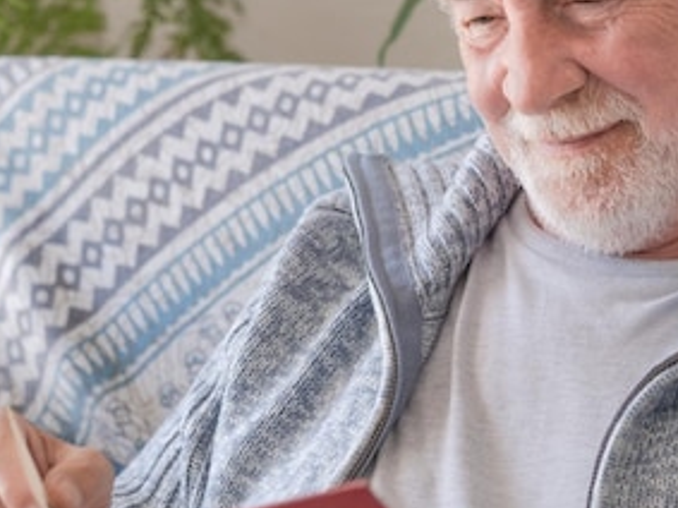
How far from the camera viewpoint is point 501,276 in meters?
1.46

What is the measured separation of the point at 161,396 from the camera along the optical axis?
1769mm

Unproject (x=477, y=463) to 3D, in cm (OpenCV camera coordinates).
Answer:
(9, 14, 136)

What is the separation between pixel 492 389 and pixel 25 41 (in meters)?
1.39

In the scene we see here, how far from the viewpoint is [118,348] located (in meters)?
1.79

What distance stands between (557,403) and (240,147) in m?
0.52

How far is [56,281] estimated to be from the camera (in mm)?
1820

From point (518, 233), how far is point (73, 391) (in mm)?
494

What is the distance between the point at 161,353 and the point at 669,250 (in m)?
0.53

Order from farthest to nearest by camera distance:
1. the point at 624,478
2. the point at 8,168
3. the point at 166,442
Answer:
the point at 8,168, the point at 166,442, the point at 624,478

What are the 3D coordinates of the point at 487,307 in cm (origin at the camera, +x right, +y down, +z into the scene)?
(11, 4, 144)

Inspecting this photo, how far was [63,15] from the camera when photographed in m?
2.67

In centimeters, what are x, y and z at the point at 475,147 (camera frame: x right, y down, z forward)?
(10, -8, 151)

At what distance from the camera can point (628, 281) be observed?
1392 millimetres

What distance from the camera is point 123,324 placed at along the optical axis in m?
1.79

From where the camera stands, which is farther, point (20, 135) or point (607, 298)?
point (20, 135)

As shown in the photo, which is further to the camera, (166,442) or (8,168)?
(8,168)

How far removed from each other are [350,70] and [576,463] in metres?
0.58

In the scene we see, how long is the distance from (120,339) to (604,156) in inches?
23.2

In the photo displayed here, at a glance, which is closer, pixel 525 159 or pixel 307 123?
pixel 525 159

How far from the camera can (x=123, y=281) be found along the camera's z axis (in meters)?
1.80

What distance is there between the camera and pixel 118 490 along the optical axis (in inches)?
61.0

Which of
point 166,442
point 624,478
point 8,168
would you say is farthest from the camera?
point 8,168
